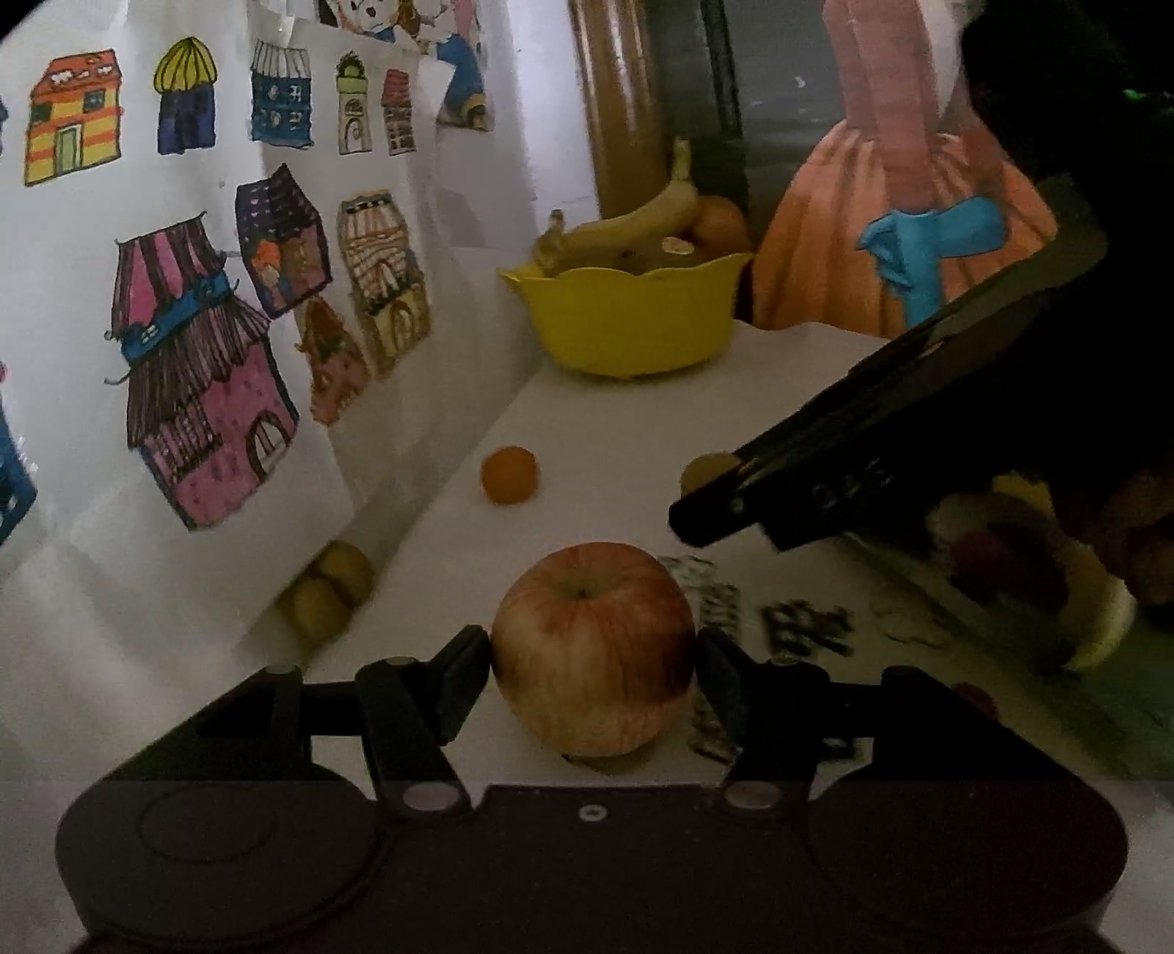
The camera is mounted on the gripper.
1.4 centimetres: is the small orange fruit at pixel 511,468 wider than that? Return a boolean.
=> True
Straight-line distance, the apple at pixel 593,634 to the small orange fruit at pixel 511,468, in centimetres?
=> Approx. 18.2 centimetres.
